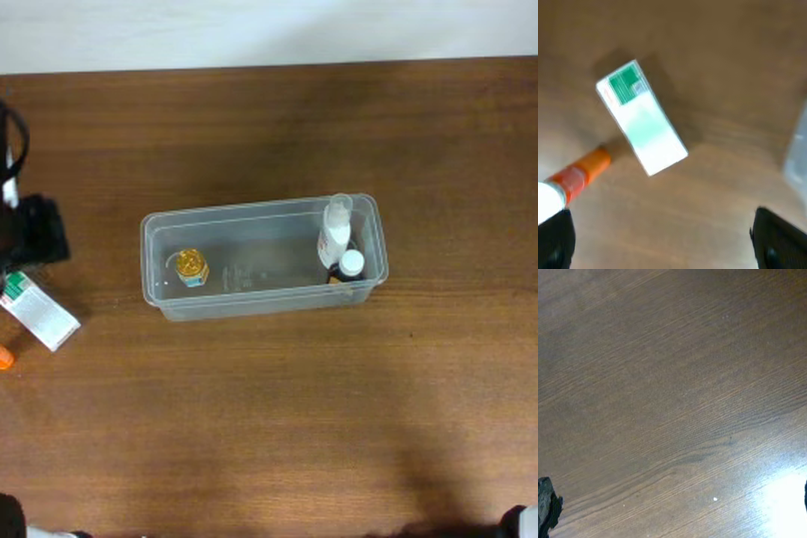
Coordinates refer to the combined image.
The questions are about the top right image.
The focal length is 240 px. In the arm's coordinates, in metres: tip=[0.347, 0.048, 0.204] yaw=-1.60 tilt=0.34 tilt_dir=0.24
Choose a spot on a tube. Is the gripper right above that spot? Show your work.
Tube: at (568, 183)
Going straight down, the gripper lands at: (680, 144)
Error right in the picture ≈ -0.092 m
Error up in the picture ≈ -0.023 m
Picture right, in the arm's axes = (cos(yaw), sin(yaw)) = (cos(-1.60), sin(-1.60)) = (-0.029, -1.000)
Picture up, in the arm's axes = (-sin(yaw), cos(yaw)) = (1.000, -0.029)
Move = error right * picture right + error up * picture up = -0.092 * (-0.029, -1.000) + (-0.023) * (1.000, -0.029) = (-0.020, 0.093) m
Target = tip + move = (0.347, 0.048) + (-0.020, 0.093) = (0.327, 0.141) m
Length of the move = sqrt((-0.020)^2 + 0.093^2) = 0.095 m
Lined up (within 0.02 m)? 0.095 >= 0.02, so no
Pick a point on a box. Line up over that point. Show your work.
Box: at (641, 118)
Going straight down, the gripper lands at: (680, 144)
Error right in the picture ≈ -0.045 m
Error up in the picture ≈ 0.029 m
Picture right, in the arm's axes = (cos(yaw), sin(yaw)) = (cos(-1.60), sin(-1.60)) = (-0.029, -1.000)
Picture up, in the arm's axes = (-sin(yaw), cos(yaw)) = (1.000, -0.029)
Move = error right * picture right + error up * picture up = -0.045 * (-0.029, -1.000) + 0.029 * (1.000, -0.029) = (0.030, 0.044) m
Target = tip + move = (0.347, 0.048) + (0.030, 0.044) = (0.377, 0.092) m
Length of the move = sqrt(0.030^2 + 0.044^2) = 0.053 m
Lined up to begin with (within 0.02 m)? 0.053 >= 0.02, so no
